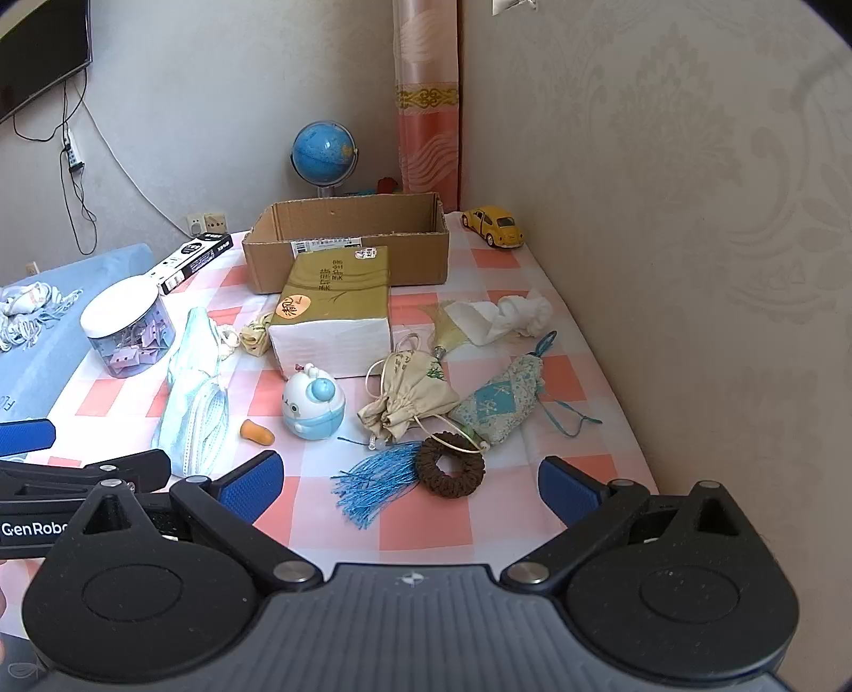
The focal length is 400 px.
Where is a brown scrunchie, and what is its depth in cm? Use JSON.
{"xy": [442, 484], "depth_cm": 23.5}
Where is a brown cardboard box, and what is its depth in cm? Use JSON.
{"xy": [285, 220], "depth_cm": 50.5}
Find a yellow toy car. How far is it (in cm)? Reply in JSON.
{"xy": [492, 222], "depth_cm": 50.7}
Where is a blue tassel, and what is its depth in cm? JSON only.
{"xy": [379, 479], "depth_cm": 25.5}
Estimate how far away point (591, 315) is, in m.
0.36
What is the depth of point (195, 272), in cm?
51.1
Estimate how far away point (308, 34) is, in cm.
93.1
